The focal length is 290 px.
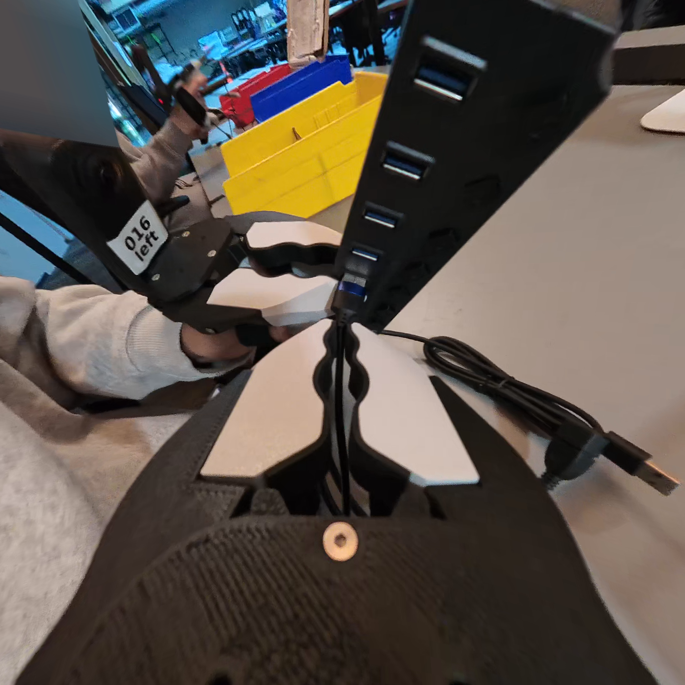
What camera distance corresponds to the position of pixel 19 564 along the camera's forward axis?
5.96 inches

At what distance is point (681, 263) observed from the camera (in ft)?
0.70

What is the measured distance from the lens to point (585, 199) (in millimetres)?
285

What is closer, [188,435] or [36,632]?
[188,435]

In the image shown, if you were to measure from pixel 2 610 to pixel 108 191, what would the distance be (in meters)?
0.21

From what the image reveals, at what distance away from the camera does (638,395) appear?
0.573 ft

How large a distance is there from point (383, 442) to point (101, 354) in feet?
1.05

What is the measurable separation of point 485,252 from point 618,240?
0.332ft

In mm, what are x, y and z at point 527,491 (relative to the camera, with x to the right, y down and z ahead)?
(40, 33, 63)

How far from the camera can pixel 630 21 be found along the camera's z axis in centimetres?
149.7

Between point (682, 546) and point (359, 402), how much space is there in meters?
0.17

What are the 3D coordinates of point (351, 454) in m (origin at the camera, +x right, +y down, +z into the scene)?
(0.003, 0.033, 0.086)

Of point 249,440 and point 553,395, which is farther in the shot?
point 553,395

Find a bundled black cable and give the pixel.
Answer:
[493,381]

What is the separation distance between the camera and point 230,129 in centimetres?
123.3

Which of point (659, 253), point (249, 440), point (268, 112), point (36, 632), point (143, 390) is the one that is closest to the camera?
point (249, 440)

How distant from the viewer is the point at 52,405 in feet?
0.87

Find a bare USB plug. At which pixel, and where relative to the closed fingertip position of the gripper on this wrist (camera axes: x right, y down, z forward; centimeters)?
(645, 471), offset (14.4, 6.8, -0.9)

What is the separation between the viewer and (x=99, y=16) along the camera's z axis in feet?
13.60
